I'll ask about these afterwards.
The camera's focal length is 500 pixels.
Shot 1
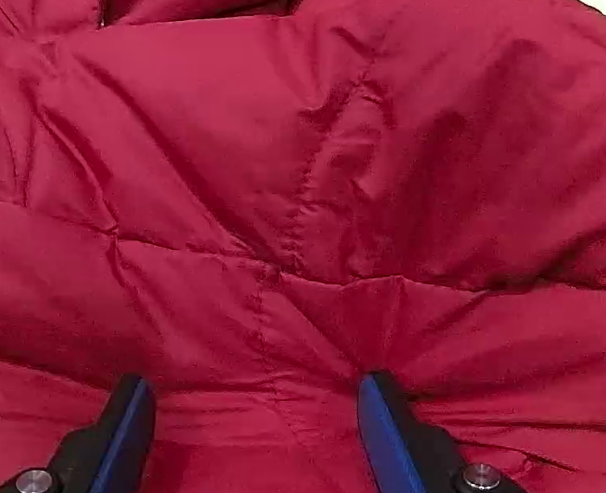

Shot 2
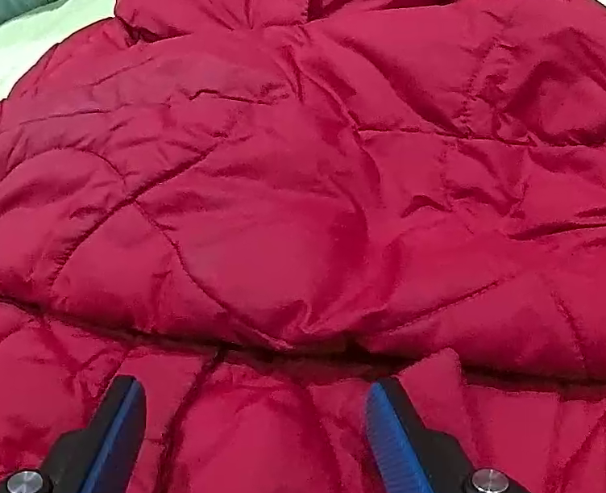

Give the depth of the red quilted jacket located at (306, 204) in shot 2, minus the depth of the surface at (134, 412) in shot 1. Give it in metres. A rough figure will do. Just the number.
0.09
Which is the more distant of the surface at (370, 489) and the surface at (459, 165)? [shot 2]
surface at (459, 165)
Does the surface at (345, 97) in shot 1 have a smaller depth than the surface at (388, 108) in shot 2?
yes
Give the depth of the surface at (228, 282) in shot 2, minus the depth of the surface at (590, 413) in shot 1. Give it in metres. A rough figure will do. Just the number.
0.07
